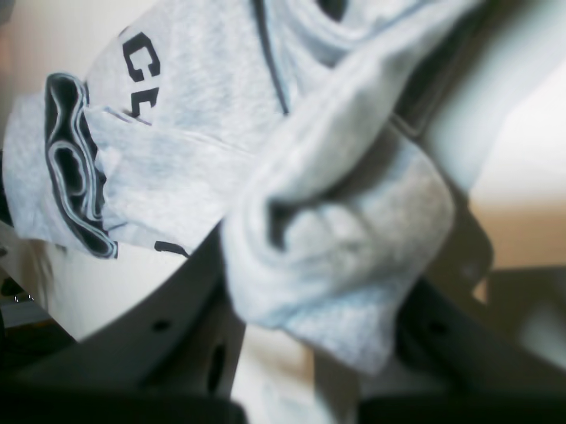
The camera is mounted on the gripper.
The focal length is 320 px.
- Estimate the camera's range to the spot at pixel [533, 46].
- 7.9 centimeters
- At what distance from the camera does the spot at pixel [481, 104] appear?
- 8.6 centimeters
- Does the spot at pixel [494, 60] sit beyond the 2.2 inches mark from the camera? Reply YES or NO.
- YES
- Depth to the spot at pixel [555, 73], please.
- 7.6 centimeters
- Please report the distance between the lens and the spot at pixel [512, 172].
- 8.2 centimeters
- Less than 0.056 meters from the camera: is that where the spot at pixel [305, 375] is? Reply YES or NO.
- NO
